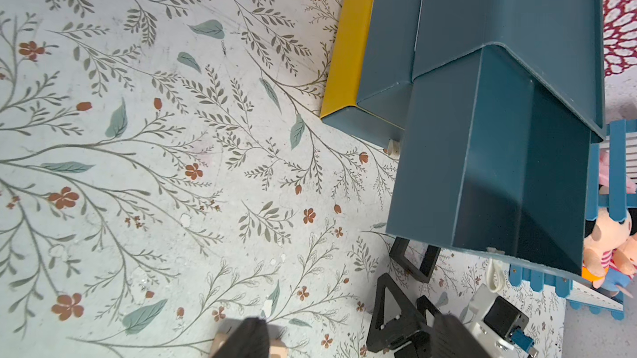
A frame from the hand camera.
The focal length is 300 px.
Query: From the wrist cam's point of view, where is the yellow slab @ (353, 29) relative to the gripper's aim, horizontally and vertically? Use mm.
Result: 5 millimetres left, 63 millimetres up
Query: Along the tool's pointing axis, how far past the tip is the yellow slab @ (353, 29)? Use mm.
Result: 297 millimetres
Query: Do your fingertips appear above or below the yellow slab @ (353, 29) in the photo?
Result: below
